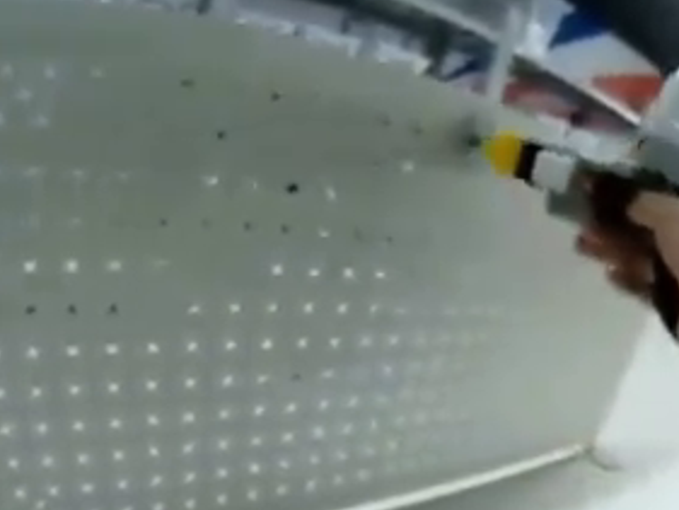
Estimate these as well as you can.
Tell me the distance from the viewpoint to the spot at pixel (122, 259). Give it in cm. 27.7
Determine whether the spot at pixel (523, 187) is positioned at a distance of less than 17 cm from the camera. No
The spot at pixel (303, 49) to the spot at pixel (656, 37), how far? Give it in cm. 427.5
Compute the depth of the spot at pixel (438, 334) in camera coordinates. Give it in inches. 16.0
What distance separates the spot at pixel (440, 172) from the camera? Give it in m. 0.357
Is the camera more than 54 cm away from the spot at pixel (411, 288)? No
